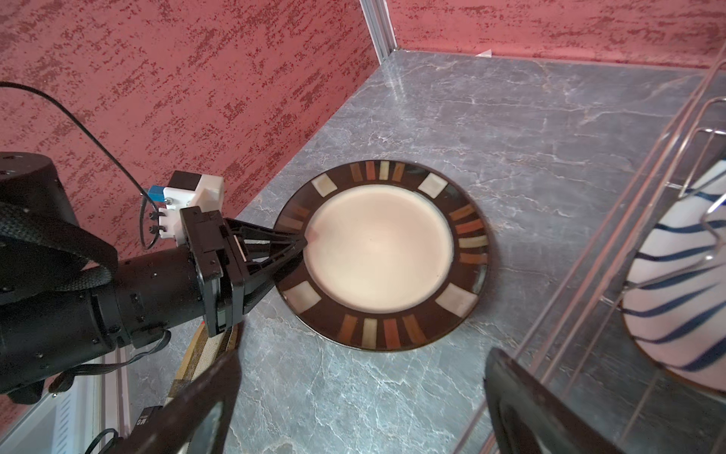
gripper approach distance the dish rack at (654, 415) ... 3 cm.
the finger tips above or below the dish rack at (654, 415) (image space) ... Above.
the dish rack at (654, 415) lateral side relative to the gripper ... Right.
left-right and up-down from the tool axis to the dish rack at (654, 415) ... Right 20 cm, down 9 cm.
